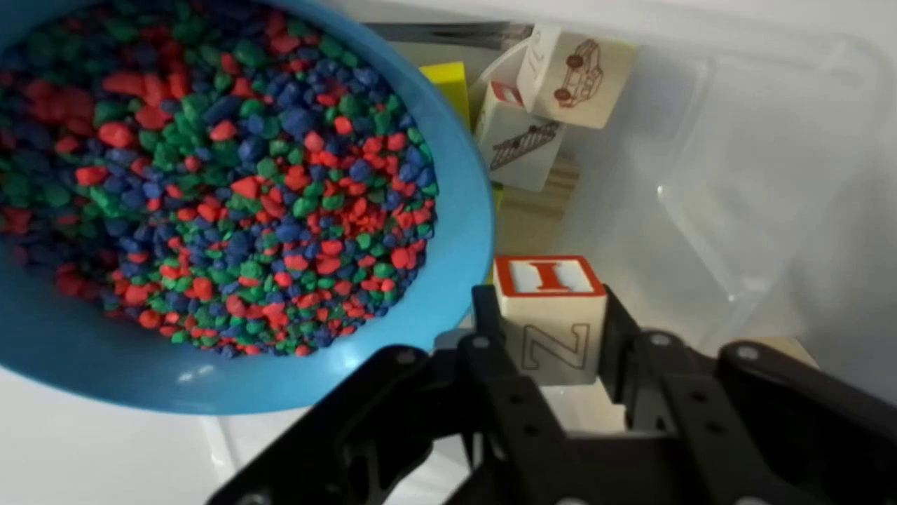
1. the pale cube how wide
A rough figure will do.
3 cm.
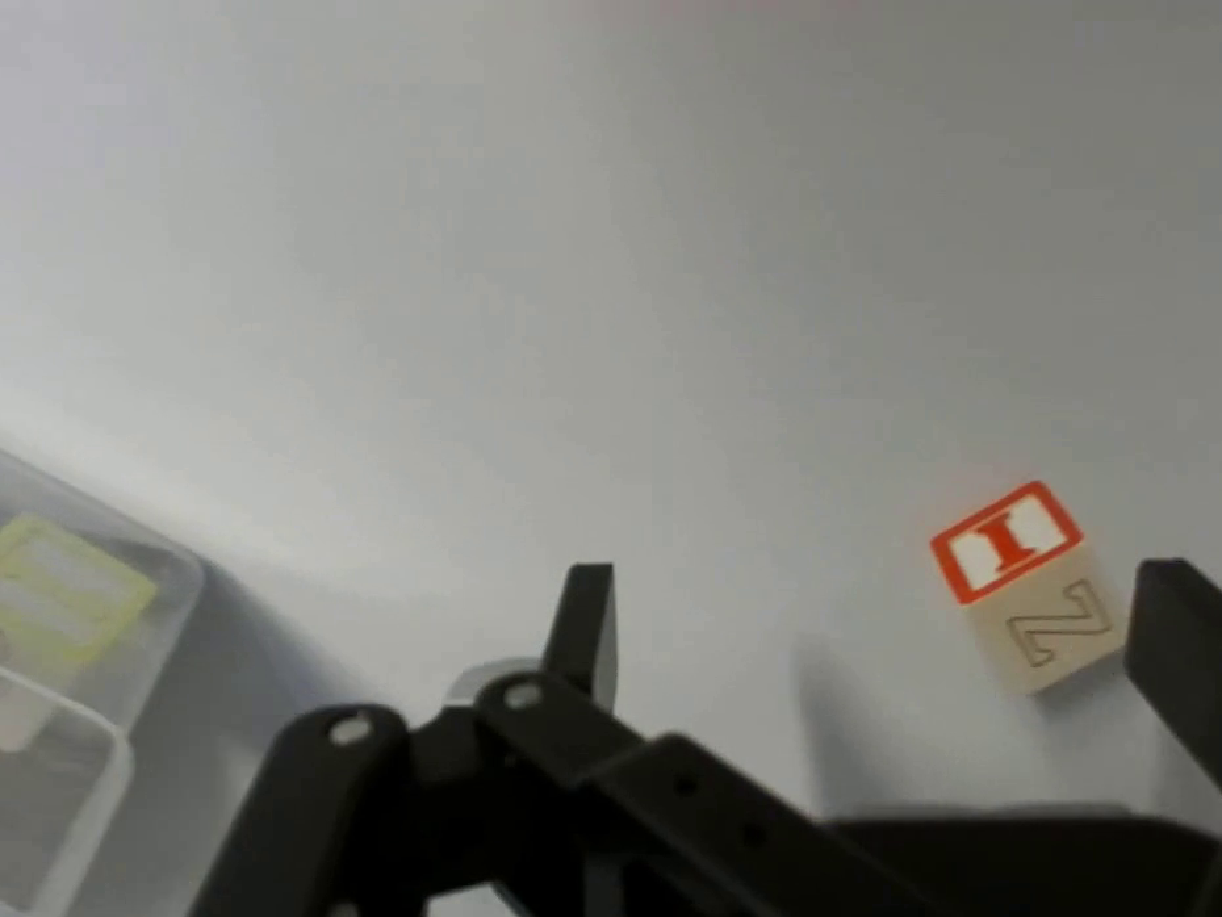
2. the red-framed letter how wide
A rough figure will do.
3 cm.
